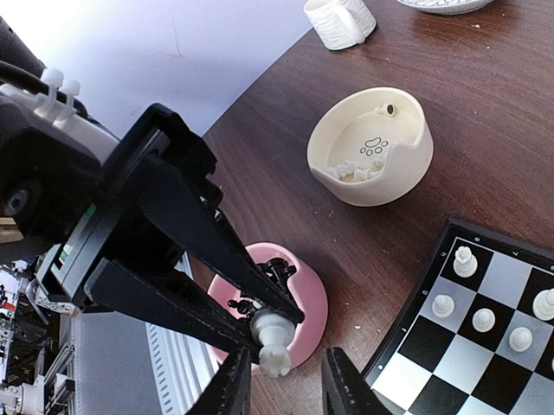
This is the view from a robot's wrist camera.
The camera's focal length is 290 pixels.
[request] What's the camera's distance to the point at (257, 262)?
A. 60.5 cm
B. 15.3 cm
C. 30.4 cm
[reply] C.
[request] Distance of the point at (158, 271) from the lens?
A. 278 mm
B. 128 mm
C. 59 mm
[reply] B.
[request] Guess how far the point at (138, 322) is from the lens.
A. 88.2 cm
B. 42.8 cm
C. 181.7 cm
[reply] B.
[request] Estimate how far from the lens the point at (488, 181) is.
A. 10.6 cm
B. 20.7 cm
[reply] B.
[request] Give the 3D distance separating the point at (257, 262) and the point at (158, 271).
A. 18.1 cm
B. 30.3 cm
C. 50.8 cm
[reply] A.
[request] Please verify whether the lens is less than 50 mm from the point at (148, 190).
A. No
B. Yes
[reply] A.
